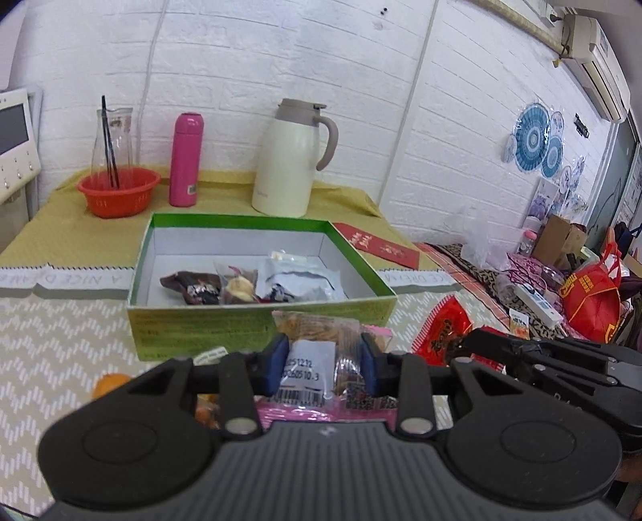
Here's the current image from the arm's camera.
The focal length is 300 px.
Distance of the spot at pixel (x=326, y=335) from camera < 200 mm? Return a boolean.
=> True
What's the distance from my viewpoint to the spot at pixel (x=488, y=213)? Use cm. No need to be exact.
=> I'd estimate 111 cm.
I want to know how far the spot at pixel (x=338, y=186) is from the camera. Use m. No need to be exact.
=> The spot at pixel (x=338, y=186) sits about 0.81 m away.
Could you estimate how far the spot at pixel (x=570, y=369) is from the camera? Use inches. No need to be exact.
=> Around 5 in.
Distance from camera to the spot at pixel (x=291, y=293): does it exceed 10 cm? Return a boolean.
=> True
